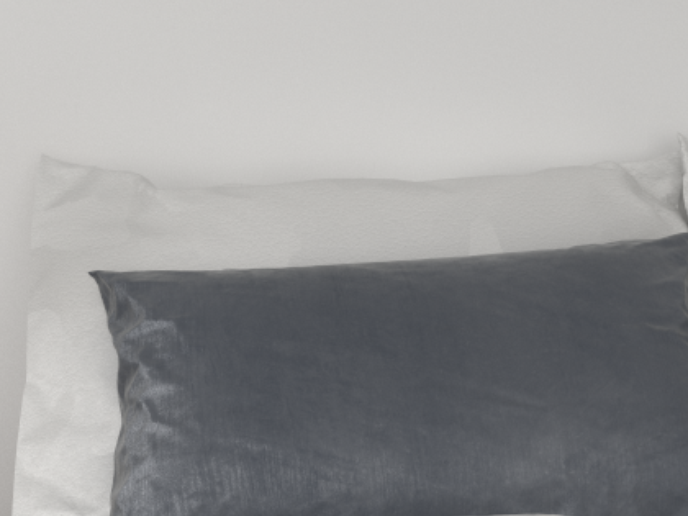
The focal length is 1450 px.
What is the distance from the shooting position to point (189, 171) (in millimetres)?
2270

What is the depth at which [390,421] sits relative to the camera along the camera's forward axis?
167cm

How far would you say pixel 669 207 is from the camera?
2216 mm

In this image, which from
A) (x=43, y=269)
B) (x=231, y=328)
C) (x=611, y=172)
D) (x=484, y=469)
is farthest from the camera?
(x=611, y=172)

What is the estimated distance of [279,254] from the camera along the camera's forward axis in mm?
1977

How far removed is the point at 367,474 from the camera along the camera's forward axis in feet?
5.41

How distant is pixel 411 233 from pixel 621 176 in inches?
14.7

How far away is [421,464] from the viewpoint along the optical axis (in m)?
1.66

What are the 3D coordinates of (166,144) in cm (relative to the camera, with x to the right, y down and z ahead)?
(-28, -18, 226)

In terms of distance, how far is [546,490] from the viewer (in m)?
1.67

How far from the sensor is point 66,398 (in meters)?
1.91

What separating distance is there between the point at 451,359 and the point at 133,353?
0.39 metres

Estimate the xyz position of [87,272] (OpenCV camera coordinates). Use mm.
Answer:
(-356, 20, 1997)

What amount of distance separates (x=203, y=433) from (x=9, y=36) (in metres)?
0.85

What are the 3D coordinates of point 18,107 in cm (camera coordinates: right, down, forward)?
(-51, -23, 223)

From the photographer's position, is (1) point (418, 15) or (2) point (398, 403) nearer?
(2) point (398, 403)

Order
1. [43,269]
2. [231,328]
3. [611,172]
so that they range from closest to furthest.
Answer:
[231,328] → [43,269] → [611,172]

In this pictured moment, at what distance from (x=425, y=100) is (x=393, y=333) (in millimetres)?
634

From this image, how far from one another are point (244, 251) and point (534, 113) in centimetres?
59

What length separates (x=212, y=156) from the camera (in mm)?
2270

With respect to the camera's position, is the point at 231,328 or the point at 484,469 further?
the point at 231,328

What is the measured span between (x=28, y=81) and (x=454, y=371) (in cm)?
90

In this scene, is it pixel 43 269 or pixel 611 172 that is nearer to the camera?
pixel 43 269
